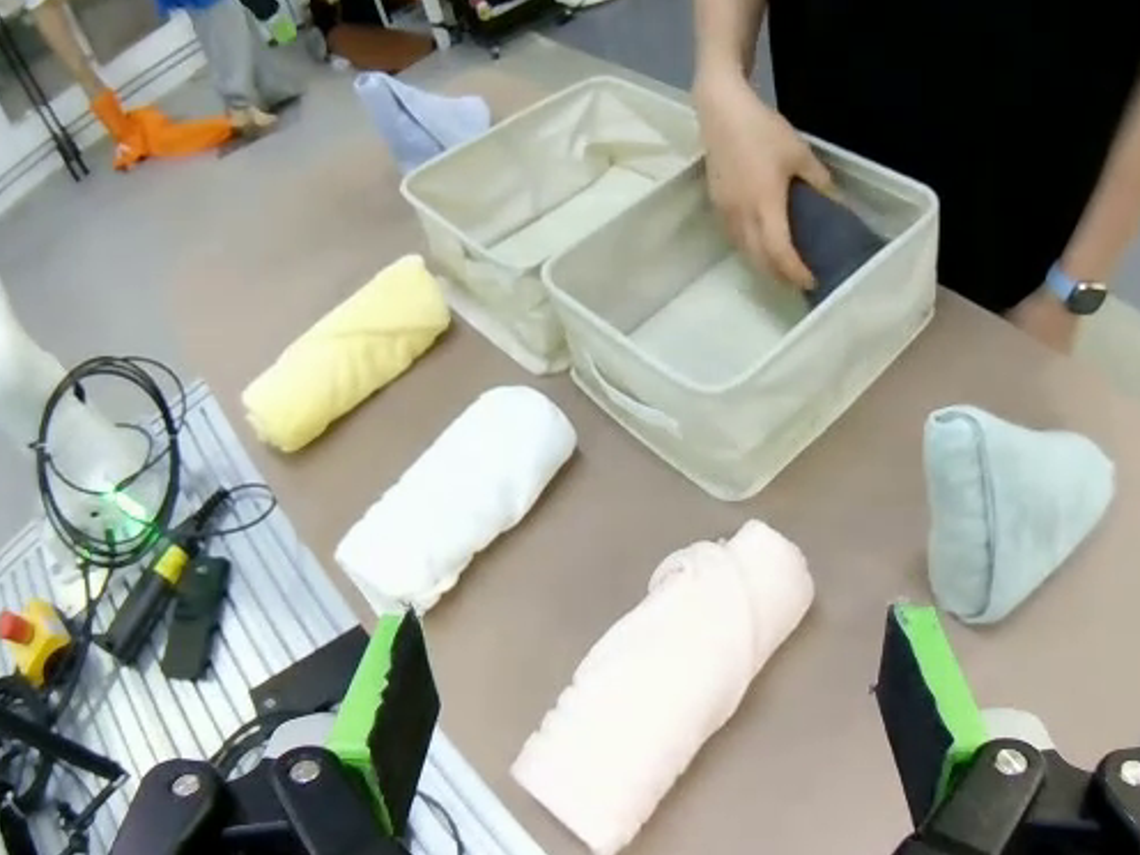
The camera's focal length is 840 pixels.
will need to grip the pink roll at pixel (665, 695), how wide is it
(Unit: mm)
99 mm.
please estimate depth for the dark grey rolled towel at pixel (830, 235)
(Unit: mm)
686 mm.
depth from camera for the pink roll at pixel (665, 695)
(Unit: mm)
495 mm.
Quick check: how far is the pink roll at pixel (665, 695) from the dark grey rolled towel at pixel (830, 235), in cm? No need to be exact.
40 cm.
